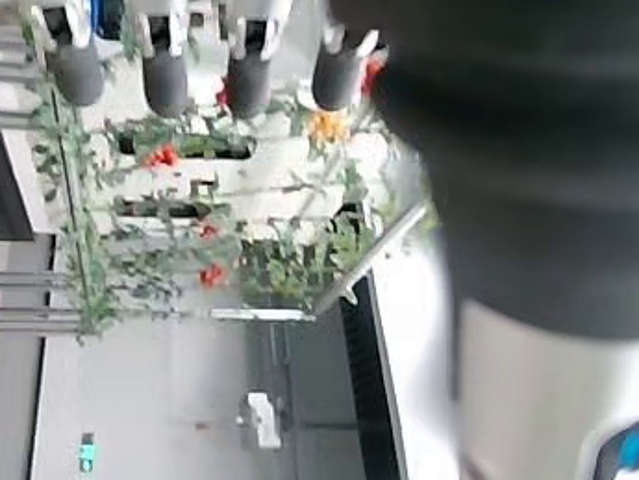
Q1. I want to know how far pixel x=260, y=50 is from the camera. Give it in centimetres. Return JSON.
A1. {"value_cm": 16.3}

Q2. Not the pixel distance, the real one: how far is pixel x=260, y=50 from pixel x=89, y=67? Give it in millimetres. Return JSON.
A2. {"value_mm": 49}

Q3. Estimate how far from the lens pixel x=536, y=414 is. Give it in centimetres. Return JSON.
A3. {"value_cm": 8.3}

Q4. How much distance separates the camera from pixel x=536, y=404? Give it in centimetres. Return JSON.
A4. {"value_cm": 8.2}

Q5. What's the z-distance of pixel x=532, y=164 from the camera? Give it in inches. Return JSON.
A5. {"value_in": 2.6}

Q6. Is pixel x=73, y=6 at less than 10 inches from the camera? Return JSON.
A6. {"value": true}

